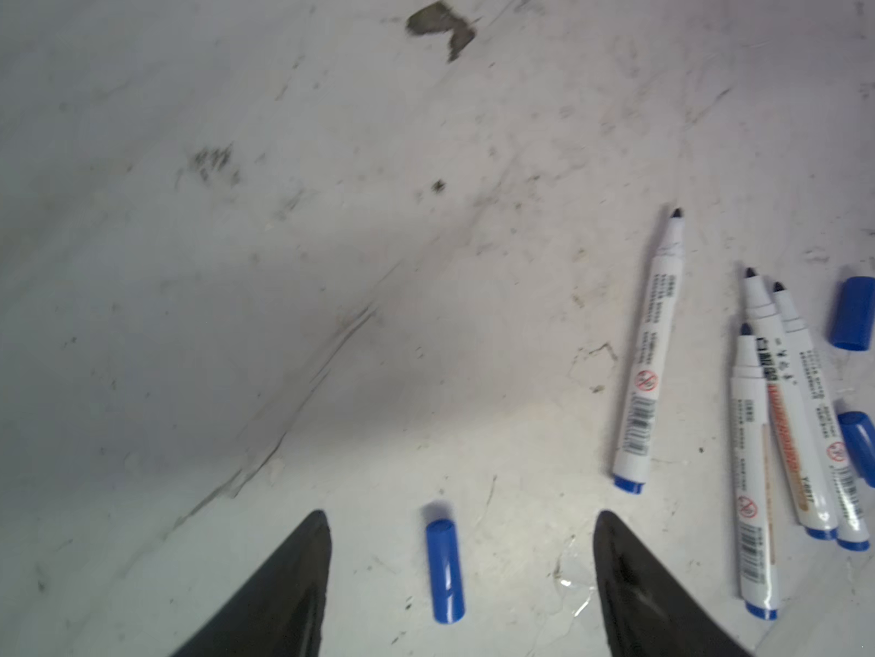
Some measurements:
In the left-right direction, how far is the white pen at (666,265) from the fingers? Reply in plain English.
Roughly 10.1 cm to the right for the white pen at (666,265).
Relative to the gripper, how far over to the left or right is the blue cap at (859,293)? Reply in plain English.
Approximately 20.3 cm to the right.
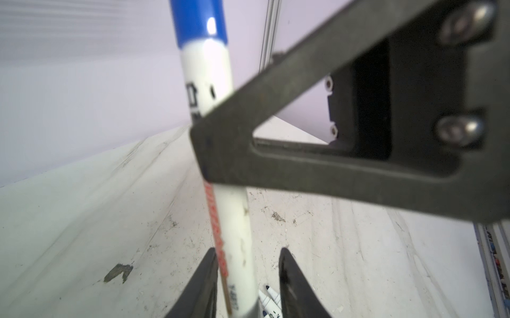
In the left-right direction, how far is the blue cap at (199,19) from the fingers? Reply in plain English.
Roughly 1.2 cm to the left for the blue cap at (199,19).
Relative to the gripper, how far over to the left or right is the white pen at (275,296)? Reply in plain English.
Approximately 3.5 cm to the right.
